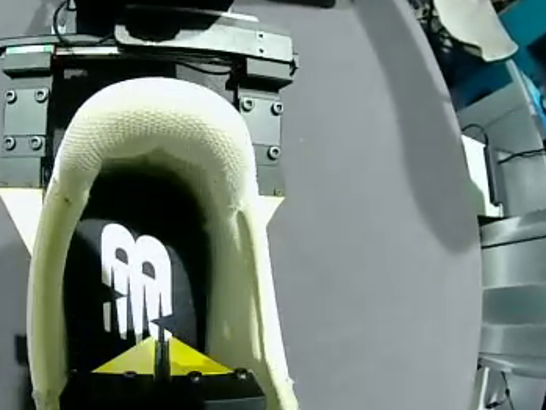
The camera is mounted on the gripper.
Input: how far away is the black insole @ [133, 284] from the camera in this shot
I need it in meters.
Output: 0.120 m
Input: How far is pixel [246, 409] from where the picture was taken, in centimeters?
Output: 7.5 cm
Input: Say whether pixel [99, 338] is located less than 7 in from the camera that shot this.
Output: yes
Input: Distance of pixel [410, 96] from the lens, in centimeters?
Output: 31.4 cm
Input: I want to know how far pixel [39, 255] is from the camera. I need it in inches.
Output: 2.7 in
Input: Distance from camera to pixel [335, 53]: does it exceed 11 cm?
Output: yes
